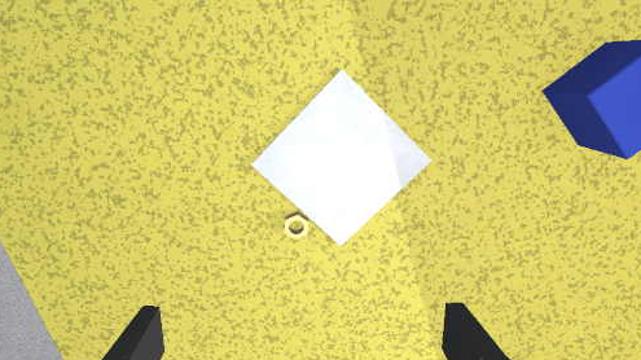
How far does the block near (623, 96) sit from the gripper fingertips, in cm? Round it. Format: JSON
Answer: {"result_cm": 28}
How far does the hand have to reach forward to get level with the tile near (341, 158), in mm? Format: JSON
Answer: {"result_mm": 216}
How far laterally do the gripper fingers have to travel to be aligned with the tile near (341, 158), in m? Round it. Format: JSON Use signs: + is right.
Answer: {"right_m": 0.03}
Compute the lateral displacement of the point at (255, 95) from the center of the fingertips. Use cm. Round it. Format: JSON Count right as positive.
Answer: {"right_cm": -3}
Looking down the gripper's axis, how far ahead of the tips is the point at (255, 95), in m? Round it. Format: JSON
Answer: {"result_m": 0.22}
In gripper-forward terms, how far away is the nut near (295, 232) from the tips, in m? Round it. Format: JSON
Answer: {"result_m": 0.21}
